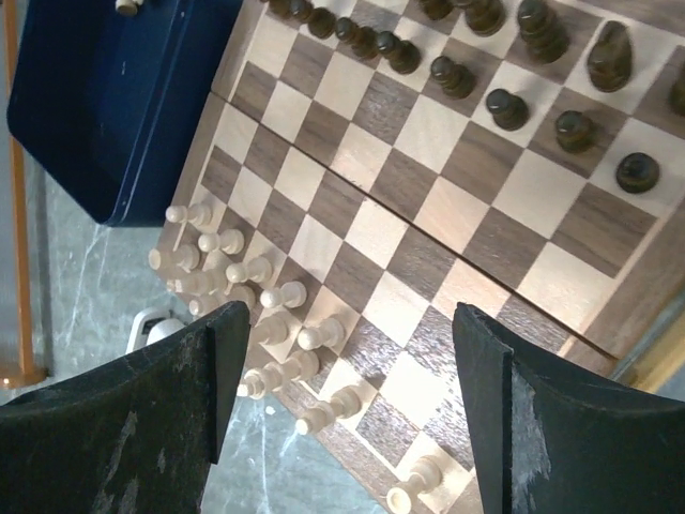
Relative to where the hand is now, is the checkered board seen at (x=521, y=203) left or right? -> right
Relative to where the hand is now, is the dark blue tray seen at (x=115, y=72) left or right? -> left
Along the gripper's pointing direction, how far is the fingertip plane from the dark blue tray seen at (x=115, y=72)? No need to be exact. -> ~30cm
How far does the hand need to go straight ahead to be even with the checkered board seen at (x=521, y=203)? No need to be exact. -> ~7cm
